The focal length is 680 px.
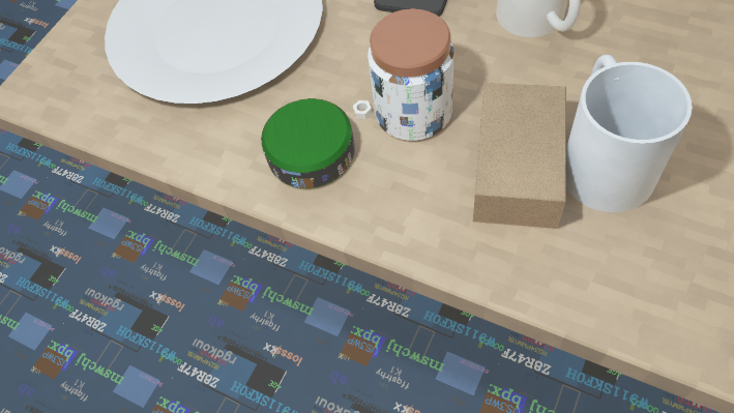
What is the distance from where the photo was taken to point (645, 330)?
1.758ft

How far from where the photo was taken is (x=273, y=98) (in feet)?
2.273

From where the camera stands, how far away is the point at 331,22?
742 mm

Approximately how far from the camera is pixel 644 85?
55.8 cm

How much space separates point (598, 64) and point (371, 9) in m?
0.269

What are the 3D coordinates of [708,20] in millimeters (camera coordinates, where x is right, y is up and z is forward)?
(342, 187, 693)

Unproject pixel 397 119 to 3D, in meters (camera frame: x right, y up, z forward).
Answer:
(0.027, 0.079, 0.621)

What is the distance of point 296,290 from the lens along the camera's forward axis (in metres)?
1.537

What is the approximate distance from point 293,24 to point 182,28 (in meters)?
0.129

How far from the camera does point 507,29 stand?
2.326ft

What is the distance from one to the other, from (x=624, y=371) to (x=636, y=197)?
14.2cm

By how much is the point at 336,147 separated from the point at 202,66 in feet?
0.685

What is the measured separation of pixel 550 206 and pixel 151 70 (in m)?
0.434

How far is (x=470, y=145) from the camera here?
641mm

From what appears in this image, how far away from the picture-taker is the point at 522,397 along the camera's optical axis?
1372 mm

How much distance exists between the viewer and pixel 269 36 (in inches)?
28.88

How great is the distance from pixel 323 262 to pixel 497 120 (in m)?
1.016

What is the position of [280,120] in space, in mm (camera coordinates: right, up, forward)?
(-81, 80, 632)
